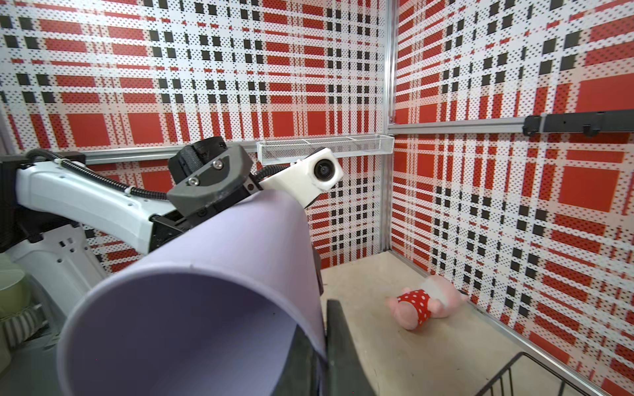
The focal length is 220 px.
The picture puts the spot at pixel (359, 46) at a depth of 76 cm.
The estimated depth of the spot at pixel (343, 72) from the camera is 75 cm.
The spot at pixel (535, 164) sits 47 cm from the camera.
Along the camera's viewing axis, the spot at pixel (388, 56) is 79 cm out.
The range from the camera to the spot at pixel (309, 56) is 70 cm.
